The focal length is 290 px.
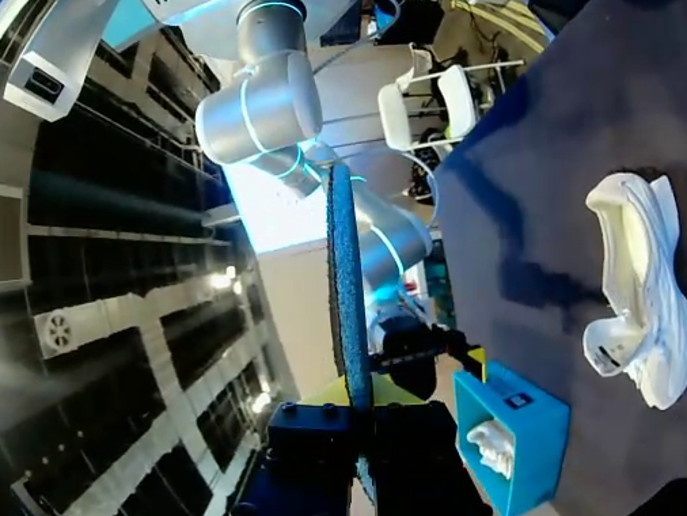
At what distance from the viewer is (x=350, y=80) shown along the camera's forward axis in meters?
2.157

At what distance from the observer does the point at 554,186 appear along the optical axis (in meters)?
0.385

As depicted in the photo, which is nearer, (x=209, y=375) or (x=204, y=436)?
(x=204, y=436)

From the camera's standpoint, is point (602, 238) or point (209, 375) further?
point (209, 375)

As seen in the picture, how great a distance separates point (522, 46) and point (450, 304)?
1751 mm

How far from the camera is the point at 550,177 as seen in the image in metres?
0.389

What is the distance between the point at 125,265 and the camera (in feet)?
12.245

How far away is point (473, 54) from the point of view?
151.7 cm

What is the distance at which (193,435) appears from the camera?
155.65 inches

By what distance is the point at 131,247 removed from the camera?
3904mm

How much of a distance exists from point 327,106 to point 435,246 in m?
1.466

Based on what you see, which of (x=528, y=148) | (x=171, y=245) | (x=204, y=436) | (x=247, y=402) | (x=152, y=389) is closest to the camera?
(x=528, y=148)

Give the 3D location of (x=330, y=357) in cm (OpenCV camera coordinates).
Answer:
(-13.0, 94.1, 260.3)

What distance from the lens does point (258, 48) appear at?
34.5cm

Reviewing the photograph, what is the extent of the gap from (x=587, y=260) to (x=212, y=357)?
6.361m

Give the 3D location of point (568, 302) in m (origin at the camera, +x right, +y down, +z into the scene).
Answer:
(0.400, 0.078, 0.394)

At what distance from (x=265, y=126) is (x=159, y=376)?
198.46 inches

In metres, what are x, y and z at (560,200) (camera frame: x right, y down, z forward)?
(0.365, -0.102, 0.380)

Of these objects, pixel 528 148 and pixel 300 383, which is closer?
pixel 528 148

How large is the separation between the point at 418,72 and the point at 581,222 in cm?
174.8

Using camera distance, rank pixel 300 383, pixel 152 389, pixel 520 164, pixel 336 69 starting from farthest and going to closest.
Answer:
pixel 152 389 > pixel 300 383 > pixel 336 69 > pixel 520 164

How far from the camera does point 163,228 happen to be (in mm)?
4806

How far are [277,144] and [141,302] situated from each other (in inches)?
194.29
